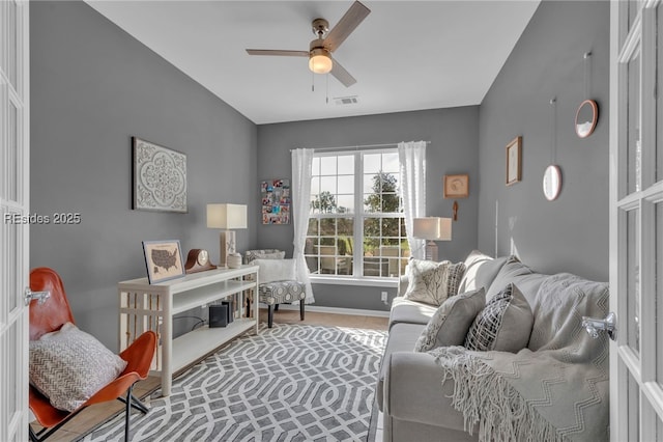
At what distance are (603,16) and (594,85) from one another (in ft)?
0.99

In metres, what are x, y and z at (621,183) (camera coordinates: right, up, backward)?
(0.65, 0.08, -0.72)

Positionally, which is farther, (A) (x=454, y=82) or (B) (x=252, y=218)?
(B) (x=252, y=218)

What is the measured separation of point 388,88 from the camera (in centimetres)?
355

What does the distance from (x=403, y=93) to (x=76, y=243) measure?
134 inches

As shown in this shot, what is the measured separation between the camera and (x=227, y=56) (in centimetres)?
289

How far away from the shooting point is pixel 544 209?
2168mm

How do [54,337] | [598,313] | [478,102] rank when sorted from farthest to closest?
[478,102], [54,337], [598,313]

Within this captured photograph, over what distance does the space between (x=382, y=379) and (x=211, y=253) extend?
2.81 m

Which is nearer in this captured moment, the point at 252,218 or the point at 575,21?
the point at 575,21

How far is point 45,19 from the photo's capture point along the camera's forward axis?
197cm

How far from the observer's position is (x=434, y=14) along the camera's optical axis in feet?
7.57

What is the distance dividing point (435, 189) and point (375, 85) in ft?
5.08

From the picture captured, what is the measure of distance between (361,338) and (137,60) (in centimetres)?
327

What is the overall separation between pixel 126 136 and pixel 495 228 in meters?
3.53

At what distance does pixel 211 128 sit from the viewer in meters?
3.71

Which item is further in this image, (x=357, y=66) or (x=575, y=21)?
(x=357, y=66)

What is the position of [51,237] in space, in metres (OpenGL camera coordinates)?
(-1.77, -0.10, -2.02)

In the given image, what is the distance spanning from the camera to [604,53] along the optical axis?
4.86 feet

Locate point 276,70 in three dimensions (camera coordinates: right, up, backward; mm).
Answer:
(-541, 1472, -3123)

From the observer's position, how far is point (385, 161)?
4391 mm

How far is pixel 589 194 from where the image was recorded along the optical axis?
1630mm

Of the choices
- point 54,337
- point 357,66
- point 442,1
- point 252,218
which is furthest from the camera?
point 252,218
